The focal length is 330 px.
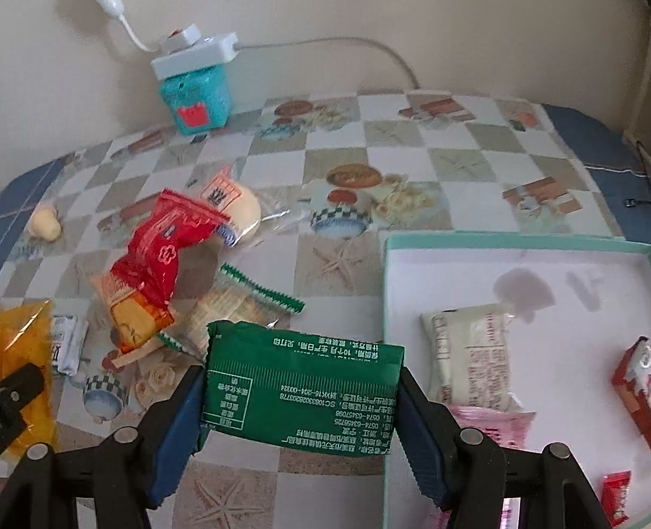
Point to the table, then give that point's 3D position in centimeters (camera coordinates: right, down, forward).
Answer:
(448, 165), at (12.9, -10.3, 31.2)

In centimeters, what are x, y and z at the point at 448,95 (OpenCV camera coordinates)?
(17.8, -23.9, 39.3)

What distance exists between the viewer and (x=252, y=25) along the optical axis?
1.124ft

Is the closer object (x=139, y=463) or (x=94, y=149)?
(x=139, y=463)

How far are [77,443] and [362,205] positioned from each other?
1.040 ft

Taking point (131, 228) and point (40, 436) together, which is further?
point (131, 228)

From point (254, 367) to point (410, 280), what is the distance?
155 mm

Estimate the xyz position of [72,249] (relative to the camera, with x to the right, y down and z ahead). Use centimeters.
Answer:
(-29.5, -2.3, 29.8)

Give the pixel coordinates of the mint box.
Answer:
[639, 247]

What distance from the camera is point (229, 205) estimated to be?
242mm

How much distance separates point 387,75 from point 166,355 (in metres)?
0.45

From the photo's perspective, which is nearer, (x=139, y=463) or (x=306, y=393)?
(x=139, y=463)

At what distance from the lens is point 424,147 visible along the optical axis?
0.33m

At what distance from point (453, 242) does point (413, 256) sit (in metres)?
0.03

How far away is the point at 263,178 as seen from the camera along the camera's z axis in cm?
32.2

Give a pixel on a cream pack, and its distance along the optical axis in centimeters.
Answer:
(475,356), 17.5 centimeters

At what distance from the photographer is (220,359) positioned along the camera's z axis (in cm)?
10.4

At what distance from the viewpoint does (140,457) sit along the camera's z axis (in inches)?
2.35

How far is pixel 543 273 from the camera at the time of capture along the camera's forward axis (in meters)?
0.23

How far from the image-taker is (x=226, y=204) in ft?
0.80

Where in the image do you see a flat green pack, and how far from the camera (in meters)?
(305,388), 0.101 meters
